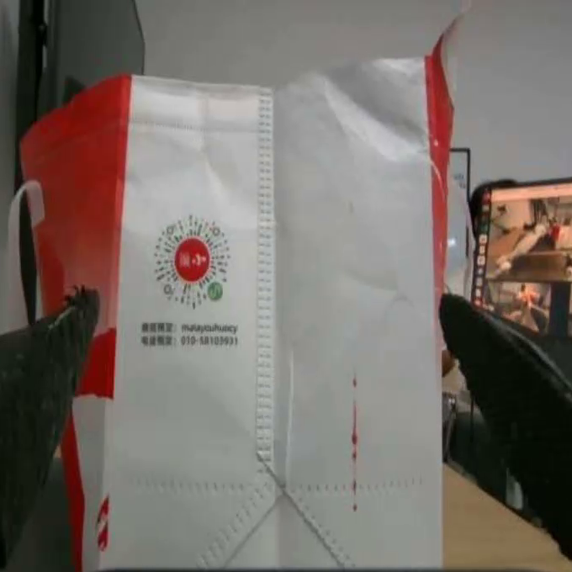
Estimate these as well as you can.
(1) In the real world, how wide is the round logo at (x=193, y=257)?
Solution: 2.2 cm
